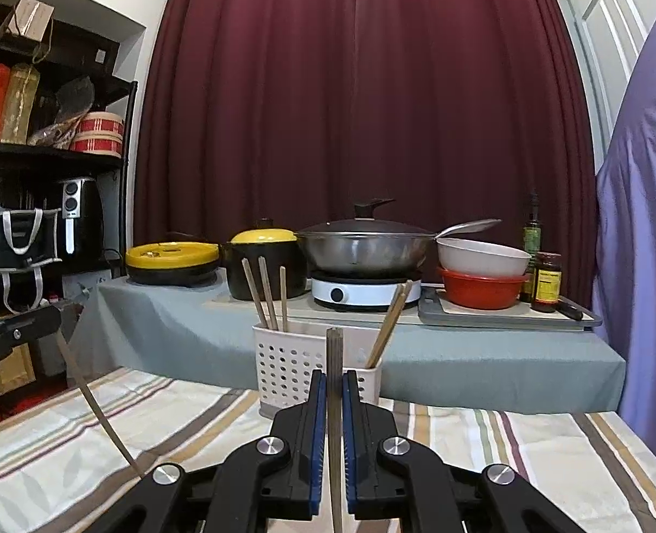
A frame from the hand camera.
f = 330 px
In this photo, of pixel x=443, y=470 and pixel x=144, y=276, the one closer to the camera is pixel x=443, y=470.
Pixel x=72, y=333 and pixel x=144, y=276 are 38.3 centimetres apart.
Of pixel x=122, y=264 and pixel x=72, y=333, the one in front from the camera's view is pixel x=72, y=333.
The range from the camera to pixel x=269, y=14 is 112.8 centimetres.
The z-distance from the camera to pixel x=329, y=43 is 106.2 centimetres.
